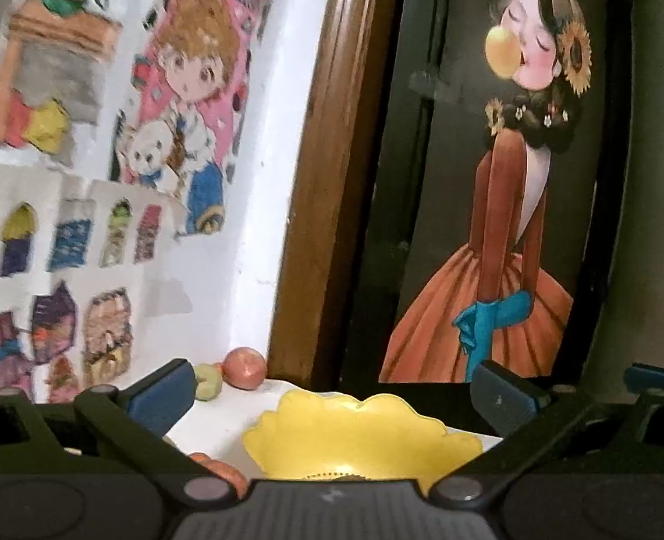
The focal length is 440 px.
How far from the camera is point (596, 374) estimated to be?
133.6 cm

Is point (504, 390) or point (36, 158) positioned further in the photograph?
point (36, 158)

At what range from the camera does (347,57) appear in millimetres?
611

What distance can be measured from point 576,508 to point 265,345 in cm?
67.0

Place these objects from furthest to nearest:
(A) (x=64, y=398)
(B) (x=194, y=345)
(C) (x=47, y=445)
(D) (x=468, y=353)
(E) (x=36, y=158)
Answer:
1. (D) (x=468, y=353)
2. (B) (x=194, y=345)
3. (A) (x=64, y=398)
4. (E) (x=36, y=158)
5. (C) (x=47, y=445)

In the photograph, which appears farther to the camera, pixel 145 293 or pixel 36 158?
pixel 145 293

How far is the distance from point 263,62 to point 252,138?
4.75 inches

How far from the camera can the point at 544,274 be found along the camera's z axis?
1049 millimetres

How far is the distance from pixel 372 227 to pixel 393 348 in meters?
0.28

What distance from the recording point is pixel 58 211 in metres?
0.29

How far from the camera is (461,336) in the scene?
996 mm

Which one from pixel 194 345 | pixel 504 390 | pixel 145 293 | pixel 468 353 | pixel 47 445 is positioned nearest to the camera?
pixel 47 445

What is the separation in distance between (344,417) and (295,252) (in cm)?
29.6

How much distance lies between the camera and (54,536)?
0.04 metres

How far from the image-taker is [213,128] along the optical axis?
1.652 feet

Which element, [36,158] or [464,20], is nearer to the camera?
[36,158]

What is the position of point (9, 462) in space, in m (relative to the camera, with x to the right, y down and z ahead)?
(-0.057, 0.034, 0.055)

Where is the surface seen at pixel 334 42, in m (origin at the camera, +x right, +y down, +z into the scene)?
(0.004, -0.354, 0.609)

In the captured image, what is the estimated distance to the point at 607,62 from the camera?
1.02 metres

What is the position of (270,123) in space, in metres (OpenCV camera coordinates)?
(-0.097, -0.230, 0.647)

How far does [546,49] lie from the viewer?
36.48 inches

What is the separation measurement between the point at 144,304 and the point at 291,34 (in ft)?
1.56

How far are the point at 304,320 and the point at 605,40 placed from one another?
1.24 meters
